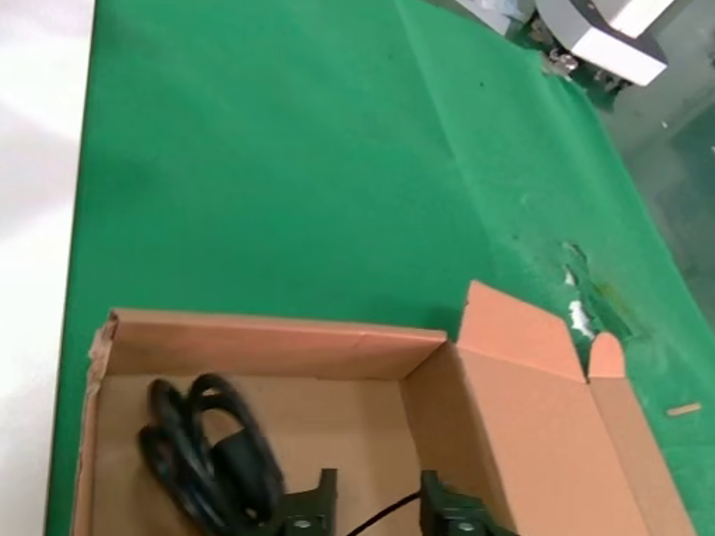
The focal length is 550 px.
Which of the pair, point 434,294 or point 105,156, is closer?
point 105,156

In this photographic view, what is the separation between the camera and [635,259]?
564 mm

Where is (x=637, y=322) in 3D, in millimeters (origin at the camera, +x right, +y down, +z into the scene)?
(256, 50, 501)

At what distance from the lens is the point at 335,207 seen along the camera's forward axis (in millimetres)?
393

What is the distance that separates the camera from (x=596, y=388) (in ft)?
1.375

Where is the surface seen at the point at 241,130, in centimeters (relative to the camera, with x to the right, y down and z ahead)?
(-8.2, -9.6, 38.8)

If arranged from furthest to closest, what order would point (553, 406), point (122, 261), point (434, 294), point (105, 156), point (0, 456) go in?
1. point (434, 294)
2. point (553, 406)
3. point (105, 156)
4. point (122, 261)
5. point (0, 456)

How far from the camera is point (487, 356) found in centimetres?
32.2

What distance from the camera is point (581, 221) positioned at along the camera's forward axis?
1.821 feet

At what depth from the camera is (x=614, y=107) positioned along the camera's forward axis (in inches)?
115.29

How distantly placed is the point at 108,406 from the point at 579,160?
565mm

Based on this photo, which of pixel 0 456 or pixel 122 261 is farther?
pixel 122 261

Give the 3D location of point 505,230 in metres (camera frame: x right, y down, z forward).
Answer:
(0.129, -0.033, 0.481)

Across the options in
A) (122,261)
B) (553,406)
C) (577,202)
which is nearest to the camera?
(122,261)

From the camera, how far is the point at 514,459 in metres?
0.286

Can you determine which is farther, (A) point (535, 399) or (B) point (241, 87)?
(B) point (241, 87)

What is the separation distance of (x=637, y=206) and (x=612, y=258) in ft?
0.421

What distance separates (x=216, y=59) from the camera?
1.366 feet

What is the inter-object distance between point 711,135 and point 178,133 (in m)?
3.928

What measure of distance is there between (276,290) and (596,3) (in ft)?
9.740

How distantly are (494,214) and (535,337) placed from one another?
0.471ft

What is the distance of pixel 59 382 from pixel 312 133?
0.261 metres

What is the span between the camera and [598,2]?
2.696 meters
